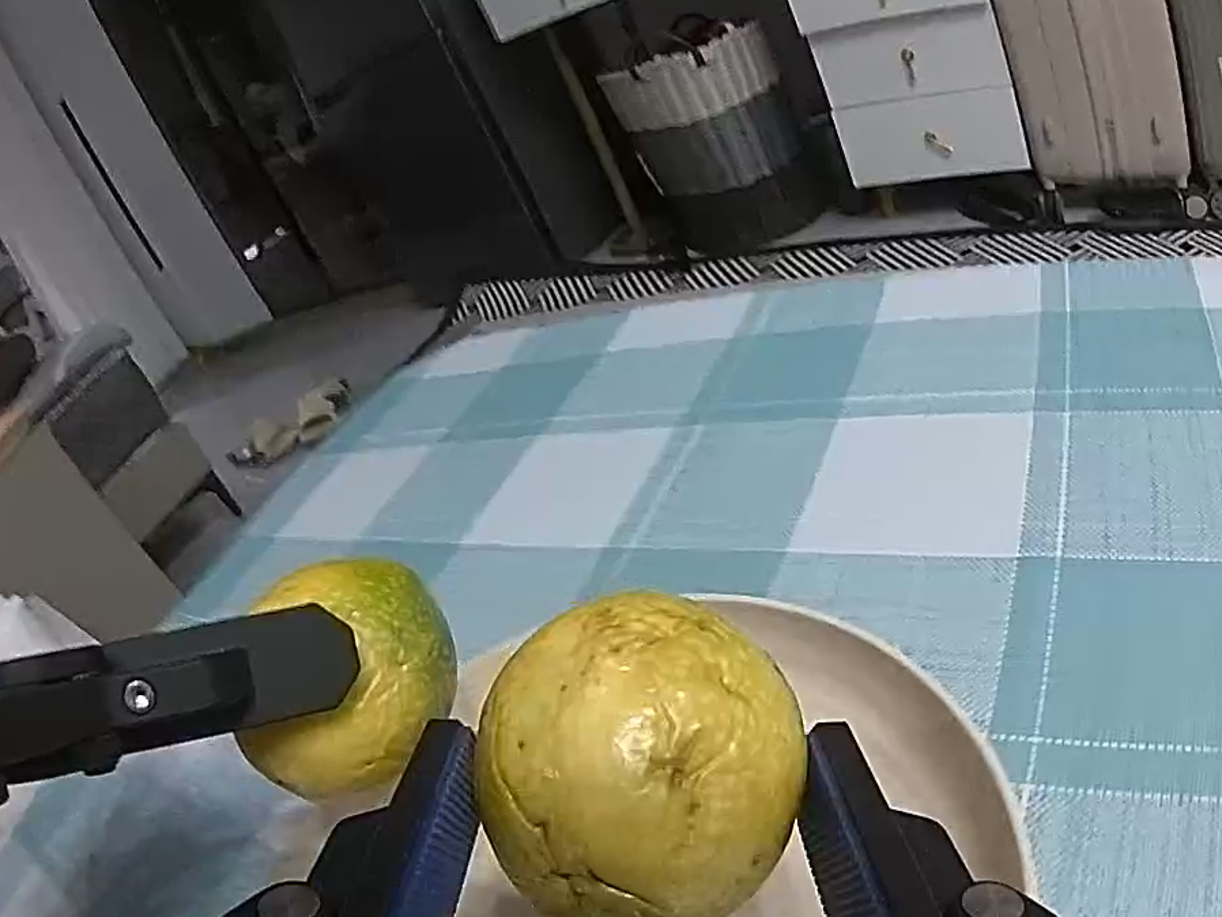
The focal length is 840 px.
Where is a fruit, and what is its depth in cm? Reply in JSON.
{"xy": [638, 742], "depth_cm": 10.9}
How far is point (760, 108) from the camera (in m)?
1.709
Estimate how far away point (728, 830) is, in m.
0.109
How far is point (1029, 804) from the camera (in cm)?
20.5
